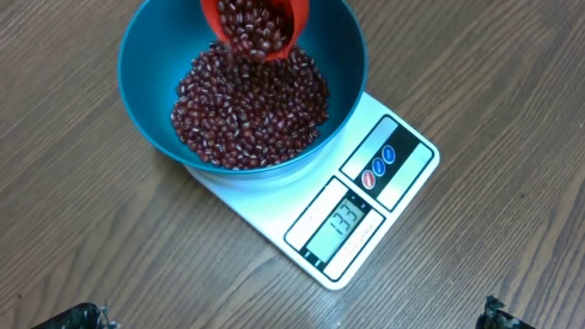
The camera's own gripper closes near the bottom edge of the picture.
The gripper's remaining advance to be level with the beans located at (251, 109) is 226 mm.
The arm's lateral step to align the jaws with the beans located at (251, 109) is 33 mm left.
